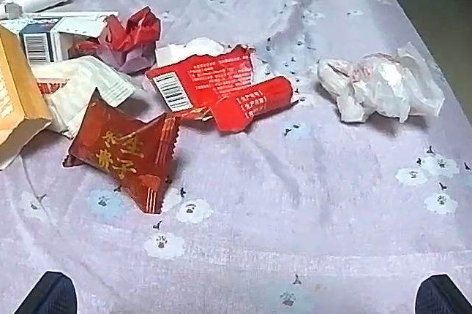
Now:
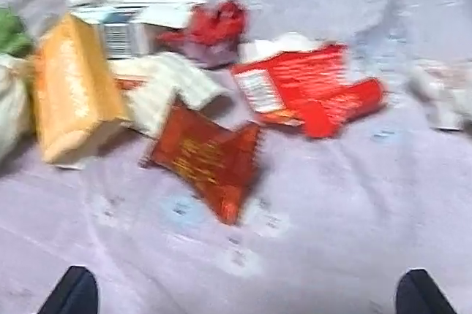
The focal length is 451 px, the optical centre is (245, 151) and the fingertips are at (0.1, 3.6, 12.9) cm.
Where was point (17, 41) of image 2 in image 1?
out of view
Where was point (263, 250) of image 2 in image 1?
[185, 234]
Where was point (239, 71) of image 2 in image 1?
[153, 74]
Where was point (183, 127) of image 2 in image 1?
[104, 122]
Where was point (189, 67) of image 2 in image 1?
[107, 70]
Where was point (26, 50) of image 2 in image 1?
out of view
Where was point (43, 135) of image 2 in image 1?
out of view
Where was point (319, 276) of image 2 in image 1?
[241, 254]
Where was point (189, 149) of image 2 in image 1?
[111, 141]
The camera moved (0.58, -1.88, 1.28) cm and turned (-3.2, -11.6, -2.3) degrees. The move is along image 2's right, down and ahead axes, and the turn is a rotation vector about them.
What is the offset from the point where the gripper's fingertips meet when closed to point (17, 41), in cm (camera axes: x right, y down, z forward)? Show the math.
Match in image 1: out of view, so can't triangulate
Estimated depth ≈ 29.6 cm
Right of the camera ≈ -16.9 cm
Down from the camera ≈ -8.1 cm
Offset = (right, down, depth) − fingertips = (-16.9, -8.1, 29.6) − (0.1, 3.6, 12.9) = (-17.0, -11.7, 16.7) cm
Would closing now pinch that exact spot? no
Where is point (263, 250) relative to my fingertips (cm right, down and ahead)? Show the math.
Match in image 1: (185, 234)
Lens distortion: small
With the camera's turn undone = (185, 234) rotated by (3.2, 11.6, 2.3) degrees = (274, 207)
Parallax in y = 207 − 250 = -43 px
Pixels from centre = 207 − 151 = 56 px
Depth = (focal length × move down − pixels from centre × move ahead) ÷ parallax = (451 × (-1.88) − 56 × 1.28) ÷ (-43) = (-847.88 − 71.68) ÷ (-43) = -919.56 ÷ (-43) = 21.4 cm
Right of the camera = (x − centre x) × depth ÷ focal length = (263 − 245) × 21.4 ÷ 451 = 0.9 cm
Down from the camera = (y − centre y) × depth ÷ focal length = (250 − 151) × 21.4 ÷ 451 = 4.7 cm
Offset = (right, down, depth) − fingertips = (0.9, 4.7, 21.4) − (0.1, 3.6, 12.9) = (0.8, 1.1, 8.5) cm
Would closing now pinch that exact spot? no
